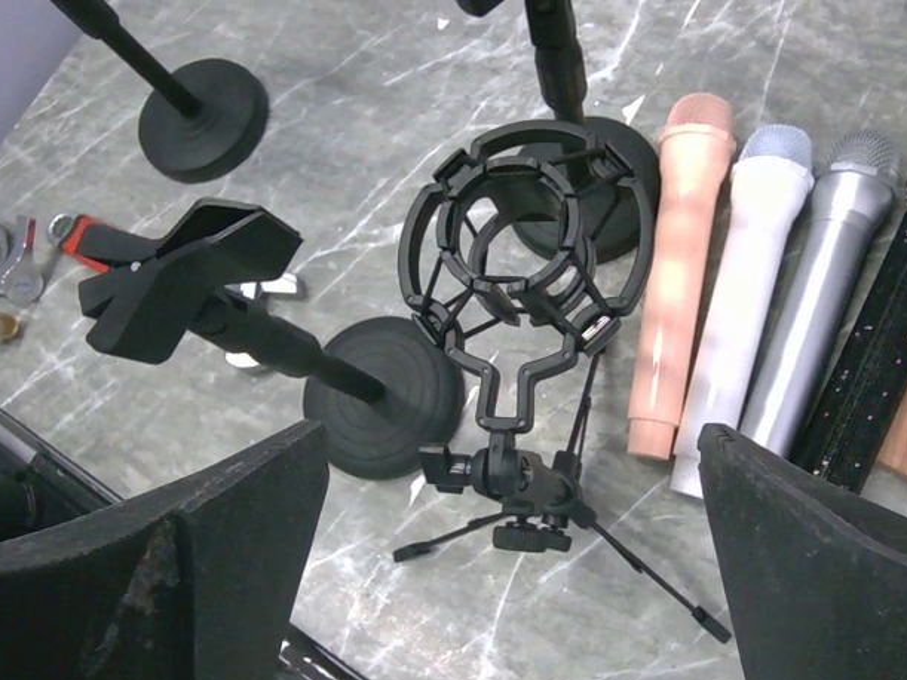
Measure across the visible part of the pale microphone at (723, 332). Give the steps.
Real size: about 23.1 cm
Edge pixels: (674, 489), (788, 126)
Size in the image = sqrt((788 - 674)^2 + (489 - 126)^2) = 380 px
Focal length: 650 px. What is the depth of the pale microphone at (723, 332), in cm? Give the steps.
Distance from the camera = focal length * real size / size in the image = 650 * 23.1 / 380 = 39.5 cm
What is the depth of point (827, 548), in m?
0.081
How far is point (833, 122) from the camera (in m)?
0.434
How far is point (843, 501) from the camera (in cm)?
9.5
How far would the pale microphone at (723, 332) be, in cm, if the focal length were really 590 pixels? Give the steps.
Distance from the camera = focal length * real size / size in the image = 590 * 23.1 / 380 = 35.9 cm
